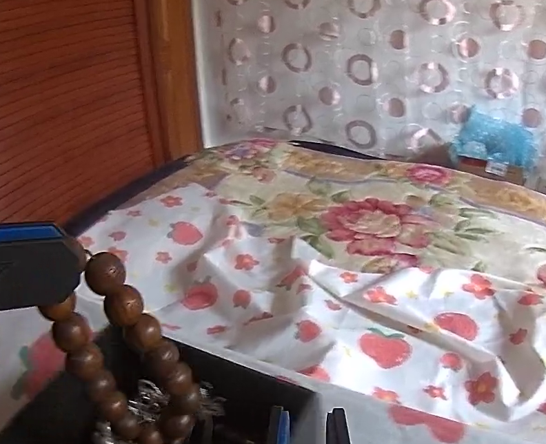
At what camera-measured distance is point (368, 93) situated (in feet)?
6.28

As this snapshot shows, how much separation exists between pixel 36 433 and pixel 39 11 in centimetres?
102.8

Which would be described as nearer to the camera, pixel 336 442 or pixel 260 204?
pixel 336 442

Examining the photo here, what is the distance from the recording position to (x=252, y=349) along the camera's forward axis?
54.8cm

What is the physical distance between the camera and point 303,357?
1.668 feet

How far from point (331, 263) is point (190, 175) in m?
0.55

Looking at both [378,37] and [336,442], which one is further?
[378,37]

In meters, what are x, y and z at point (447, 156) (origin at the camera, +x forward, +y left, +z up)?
(1.866, -0.797, 0.335)

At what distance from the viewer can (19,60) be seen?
83.1 cm

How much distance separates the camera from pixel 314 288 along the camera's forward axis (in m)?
0.70

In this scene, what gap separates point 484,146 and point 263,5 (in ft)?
4.07

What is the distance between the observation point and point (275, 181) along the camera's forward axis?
1.23 meters

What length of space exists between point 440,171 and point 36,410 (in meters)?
1.24

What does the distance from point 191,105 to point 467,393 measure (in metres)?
2.11

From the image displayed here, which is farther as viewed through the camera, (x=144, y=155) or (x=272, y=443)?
(x=144, y=155)

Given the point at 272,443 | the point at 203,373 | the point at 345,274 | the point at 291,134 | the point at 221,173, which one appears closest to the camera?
the point at 272,443

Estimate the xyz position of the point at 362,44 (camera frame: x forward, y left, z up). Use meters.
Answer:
(1.819, -0.388, 0.836)

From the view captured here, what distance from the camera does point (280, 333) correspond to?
556 millimetres

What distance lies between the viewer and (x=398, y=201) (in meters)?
1.11

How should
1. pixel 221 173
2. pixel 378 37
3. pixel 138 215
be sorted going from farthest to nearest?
pixel 378 37 > pixel 221 173 > pixel 138 215

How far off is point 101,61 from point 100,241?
0.55 m

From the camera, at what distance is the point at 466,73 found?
1678 millimetres

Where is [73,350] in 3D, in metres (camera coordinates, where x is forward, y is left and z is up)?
(0.110, 0.059, -0.034)
